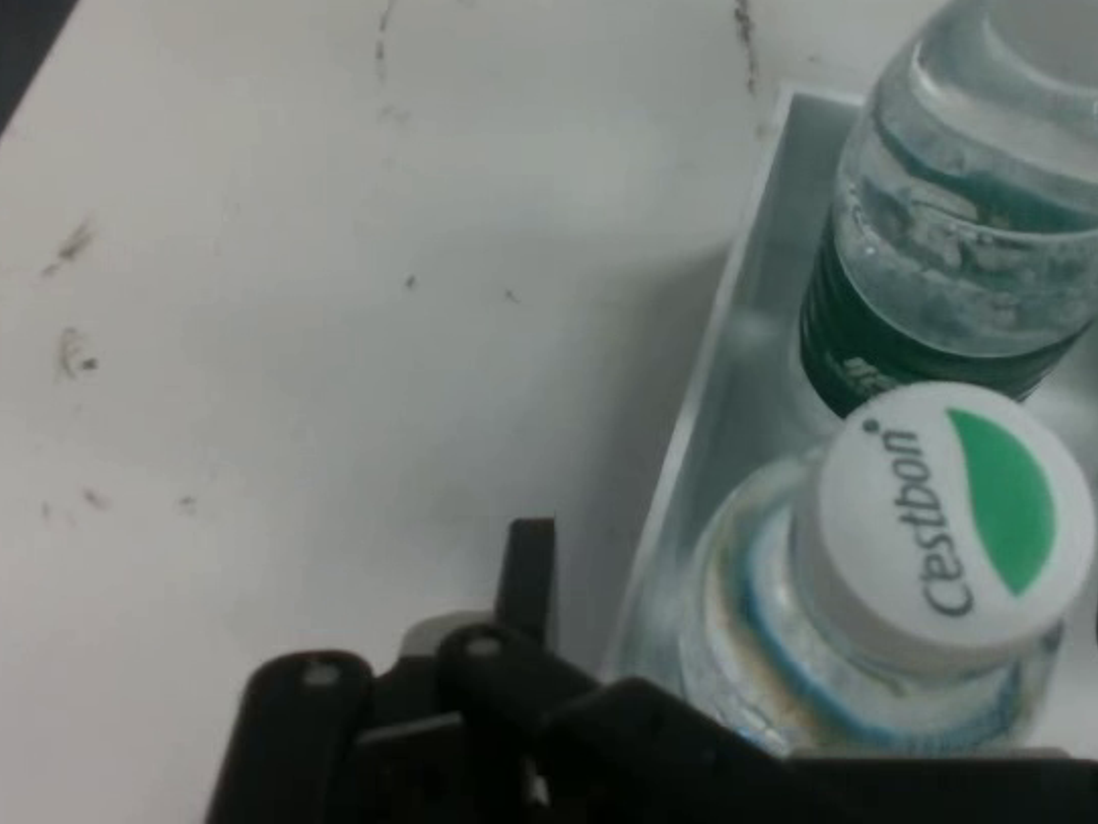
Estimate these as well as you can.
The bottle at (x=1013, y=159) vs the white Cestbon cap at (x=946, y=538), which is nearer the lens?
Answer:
the white Cestbon cap
